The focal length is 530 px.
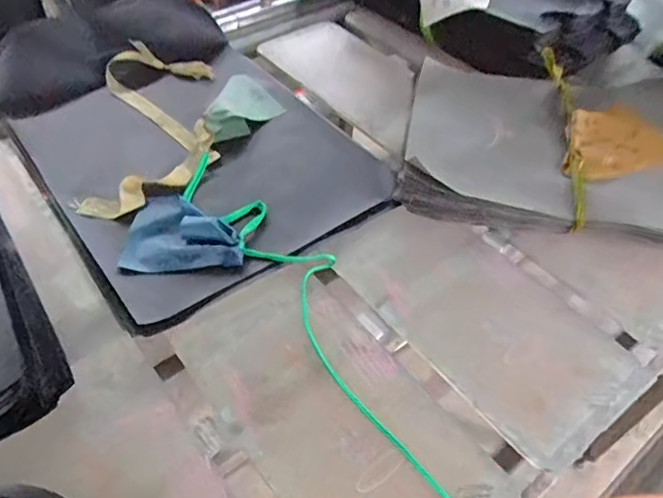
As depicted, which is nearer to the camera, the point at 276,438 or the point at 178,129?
the point at 276,438

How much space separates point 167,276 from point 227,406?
183 millimetres

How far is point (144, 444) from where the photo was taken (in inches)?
21.42

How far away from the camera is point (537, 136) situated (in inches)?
31.62

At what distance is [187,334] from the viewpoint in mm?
621

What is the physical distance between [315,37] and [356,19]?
0.102 m

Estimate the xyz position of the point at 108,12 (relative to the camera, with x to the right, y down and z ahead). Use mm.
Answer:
(-442, -469, 1058)

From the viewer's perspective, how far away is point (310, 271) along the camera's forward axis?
2.232 feet

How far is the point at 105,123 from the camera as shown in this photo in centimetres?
88.1

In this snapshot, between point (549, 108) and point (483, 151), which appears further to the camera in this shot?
point (549, 108)

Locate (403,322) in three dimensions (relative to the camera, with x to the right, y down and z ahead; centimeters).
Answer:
(8.5, 8.8, 63.9)

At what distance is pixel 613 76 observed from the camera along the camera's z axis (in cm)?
93.5

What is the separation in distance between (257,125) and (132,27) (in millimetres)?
407

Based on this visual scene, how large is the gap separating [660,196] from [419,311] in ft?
1.268

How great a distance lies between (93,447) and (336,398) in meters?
0.250

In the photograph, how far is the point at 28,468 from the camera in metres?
0.513

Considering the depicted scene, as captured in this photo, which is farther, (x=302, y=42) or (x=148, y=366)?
(x=302, y=42)

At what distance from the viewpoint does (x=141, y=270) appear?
26.10 inches

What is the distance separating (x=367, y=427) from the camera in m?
0.554

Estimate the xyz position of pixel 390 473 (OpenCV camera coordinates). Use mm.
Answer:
(57, 218, 519)

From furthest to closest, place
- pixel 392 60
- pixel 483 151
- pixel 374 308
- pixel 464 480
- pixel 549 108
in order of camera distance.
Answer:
pixel 392 60 → pixel 549 108 → pixel 483 151 → pixel 374 308 → pixel 464 480

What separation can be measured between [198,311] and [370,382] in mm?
220

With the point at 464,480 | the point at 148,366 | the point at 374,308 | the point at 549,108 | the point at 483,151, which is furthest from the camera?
the point at 549,108
